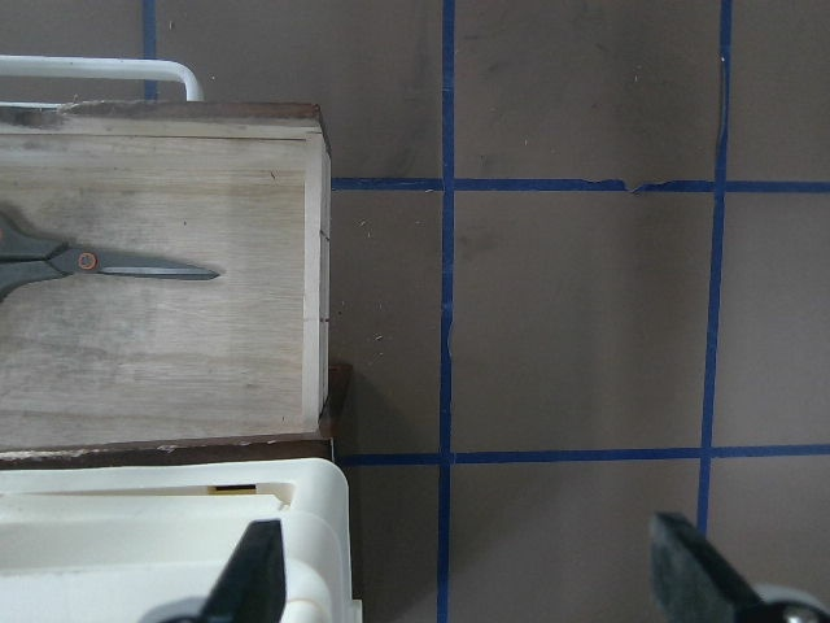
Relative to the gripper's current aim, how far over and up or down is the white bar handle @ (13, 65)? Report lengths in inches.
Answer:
10.0 inches left; 7.2 inches up
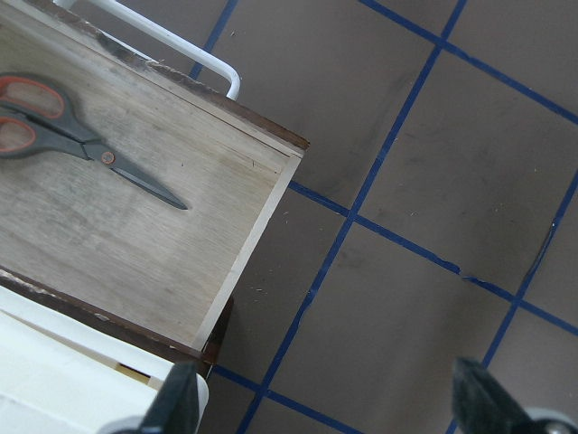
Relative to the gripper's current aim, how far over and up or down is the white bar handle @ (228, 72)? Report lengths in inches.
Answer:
2.7 inches left; 6.3 inches up
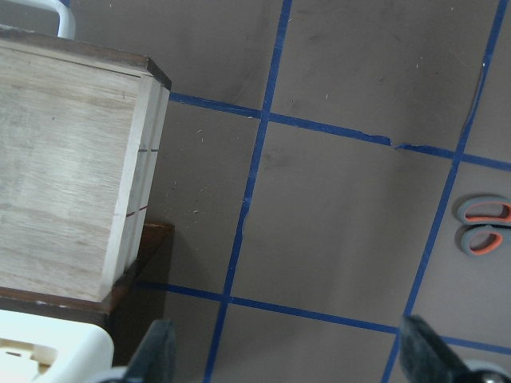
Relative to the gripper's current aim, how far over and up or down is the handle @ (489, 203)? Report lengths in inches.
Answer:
10.8 inches right; 0.5 inches up
